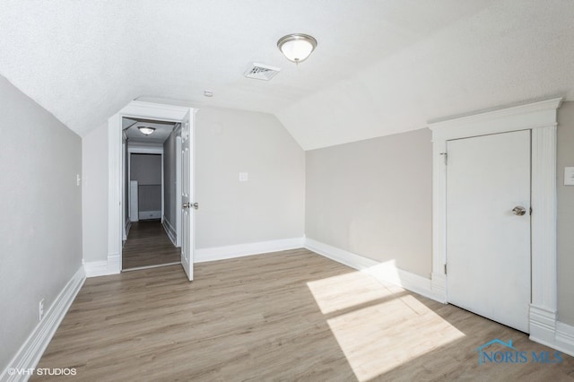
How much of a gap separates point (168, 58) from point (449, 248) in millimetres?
3269

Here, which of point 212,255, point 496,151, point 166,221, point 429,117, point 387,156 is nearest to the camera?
point 496,151

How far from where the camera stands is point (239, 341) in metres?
2.18

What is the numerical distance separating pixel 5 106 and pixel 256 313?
2.30 meters

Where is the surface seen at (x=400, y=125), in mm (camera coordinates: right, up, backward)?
(1310, 751, -3242)

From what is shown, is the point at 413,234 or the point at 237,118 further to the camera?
the point at 237,118

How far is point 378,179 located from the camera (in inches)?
144

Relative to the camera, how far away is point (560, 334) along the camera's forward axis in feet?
6.79

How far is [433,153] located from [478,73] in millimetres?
898

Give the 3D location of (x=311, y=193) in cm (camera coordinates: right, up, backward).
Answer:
(44, -4, -500)

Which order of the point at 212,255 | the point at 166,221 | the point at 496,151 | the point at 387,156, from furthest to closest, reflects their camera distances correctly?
the point at 166,221, the point at 212,255, the point at 387,156, the point at 496,151

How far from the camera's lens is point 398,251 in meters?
3.36

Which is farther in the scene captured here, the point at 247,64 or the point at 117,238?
the point at 117,238

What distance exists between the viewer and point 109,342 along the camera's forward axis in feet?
7.05

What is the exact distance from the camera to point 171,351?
2.05 metres

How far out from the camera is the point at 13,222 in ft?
5.27

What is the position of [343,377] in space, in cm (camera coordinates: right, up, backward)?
(36, -118, -178)

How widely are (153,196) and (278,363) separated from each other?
8.03 metres

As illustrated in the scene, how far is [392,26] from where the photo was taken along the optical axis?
6.70 feet

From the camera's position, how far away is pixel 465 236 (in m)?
2.70

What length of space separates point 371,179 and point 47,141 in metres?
3.39

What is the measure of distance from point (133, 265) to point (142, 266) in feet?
0.52

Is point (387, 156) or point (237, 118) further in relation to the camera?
point (237, 118)
